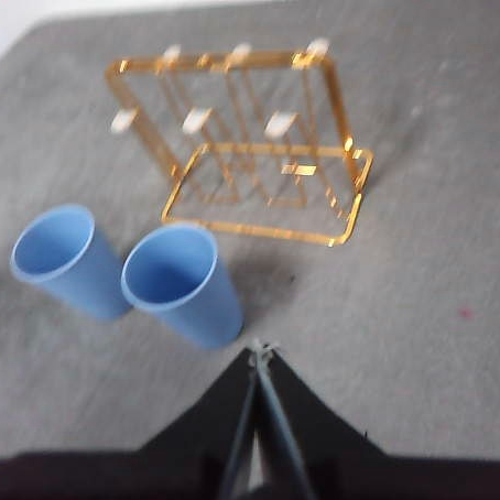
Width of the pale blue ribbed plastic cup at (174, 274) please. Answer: 79 millimetres.
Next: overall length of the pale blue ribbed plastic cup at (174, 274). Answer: 111 millimetres.
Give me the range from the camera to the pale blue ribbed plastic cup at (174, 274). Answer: 460 millimetres.
